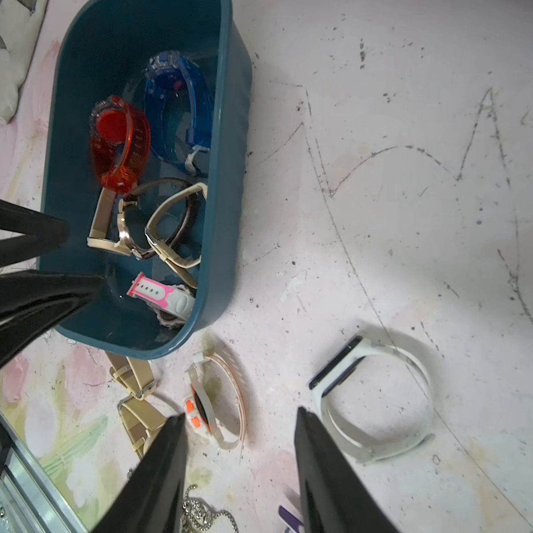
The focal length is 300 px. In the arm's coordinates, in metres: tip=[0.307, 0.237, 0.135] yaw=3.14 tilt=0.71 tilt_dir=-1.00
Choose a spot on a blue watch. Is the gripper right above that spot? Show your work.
Blue watch: pixel (175, 74)
Spot straight below the gripper: (314, 360)
Gap right in the image ≈ -0.098 m
Gap up in the image ≈ 0.204 m
Image right, in the arm's axes = (cos(yaw), sin(yaw)) = (cos(3.14), sin(3.14)) = (-1.000, 0.002)
Image up, in the arm's axes = (-sin(yaw), cos(yaw)) = (-0.002, -1.000)
Move = gap right × image right + gap up × image up = -0.098 × (-1.000, 0.002) + 0.204 × (-0.002, -1.000) = (0.098, -0.204) m
New position = tip + move = (0.307, 0.237) + (0.098, -0.204) = (0.405, 0.033) m
Distance to move = √(0.098² + (-0.204)²) = 0.226 m
Lined up (within 0.02 m)? 0.226 ≥ 0.02, so no
